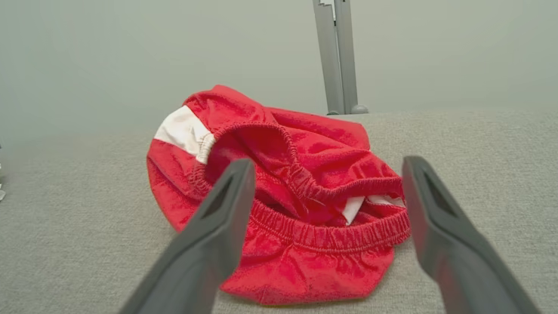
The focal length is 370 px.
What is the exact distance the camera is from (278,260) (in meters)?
0.26

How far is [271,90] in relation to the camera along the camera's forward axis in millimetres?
844

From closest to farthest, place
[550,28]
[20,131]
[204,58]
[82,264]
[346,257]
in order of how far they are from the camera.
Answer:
[346,257]
[82,264]
[550,28]
[204,58]
[20,131]

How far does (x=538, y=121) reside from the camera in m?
0.39

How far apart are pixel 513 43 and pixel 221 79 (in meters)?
0.61

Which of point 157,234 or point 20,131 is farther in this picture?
point 20,131

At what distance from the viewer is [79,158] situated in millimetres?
515

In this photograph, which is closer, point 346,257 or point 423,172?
point 423,172

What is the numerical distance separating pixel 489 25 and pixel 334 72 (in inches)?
12.55

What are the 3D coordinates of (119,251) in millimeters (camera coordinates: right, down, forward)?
(-131, 79, 326)

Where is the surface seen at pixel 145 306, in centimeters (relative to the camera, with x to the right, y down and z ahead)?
(-2.2, 2.5, 6.7)

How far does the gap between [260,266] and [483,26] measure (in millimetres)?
666

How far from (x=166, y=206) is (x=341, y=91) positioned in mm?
595

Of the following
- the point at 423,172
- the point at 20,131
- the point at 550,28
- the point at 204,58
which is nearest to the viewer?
the point at 423,172

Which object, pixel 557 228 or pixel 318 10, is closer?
pixel 557 228

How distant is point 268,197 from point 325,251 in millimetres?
58

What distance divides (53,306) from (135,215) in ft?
0.32

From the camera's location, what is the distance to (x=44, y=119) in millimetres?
1043

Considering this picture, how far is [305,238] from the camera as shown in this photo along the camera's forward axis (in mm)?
255

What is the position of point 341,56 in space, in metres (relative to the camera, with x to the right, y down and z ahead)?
(0.134, -0.212, 0.775)

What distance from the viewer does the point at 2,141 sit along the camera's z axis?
112.1 centimetres

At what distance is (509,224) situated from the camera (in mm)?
263

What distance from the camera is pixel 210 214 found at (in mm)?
91
